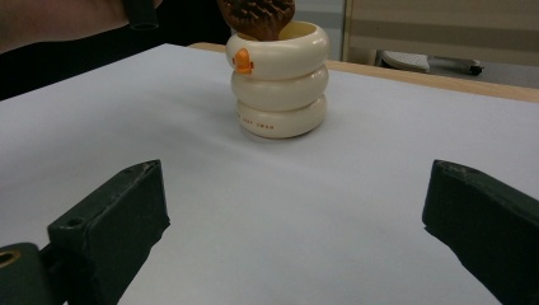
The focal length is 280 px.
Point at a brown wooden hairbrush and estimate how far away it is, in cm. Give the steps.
Location: (257, 17)
Opposite edges: (225, 20), (289, 20)
Span in the image = 289 - 225 = 64 px
Real span ≈ 6.4 cm
Depth = focal length × real span / span in the image = 280 × 6.4 / 64 = 28.0 cm
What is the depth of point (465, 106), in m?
0.32
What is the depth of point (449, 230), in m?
0.08
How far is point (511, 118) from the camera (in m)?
0.29
